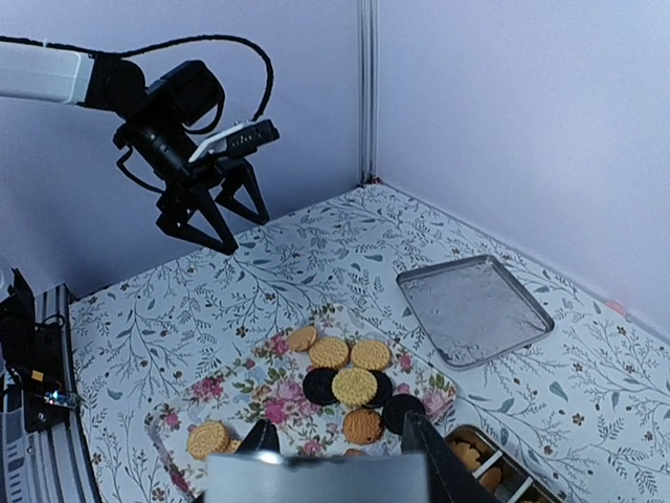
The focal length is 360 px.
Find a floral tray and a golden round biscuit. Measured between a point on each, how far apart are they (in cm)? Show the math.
Floral tray: pixel (259, 387), depth ≈ 38.2 cm
Golden round biscuit: pixel (354, 385), depth ≈ 36.0 cm
Gap across the image ≈ 10.8 cm
Depth gap = 38.2 - 36.0 = 2.2 cm
Distance = √(gap across the image² + depth gap²) = √(10.8² + 2.2²) = 11.0 cm
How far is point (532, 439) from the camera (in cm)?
30.6
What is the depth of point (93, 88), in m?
0.279
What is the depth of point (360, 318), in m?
0.455
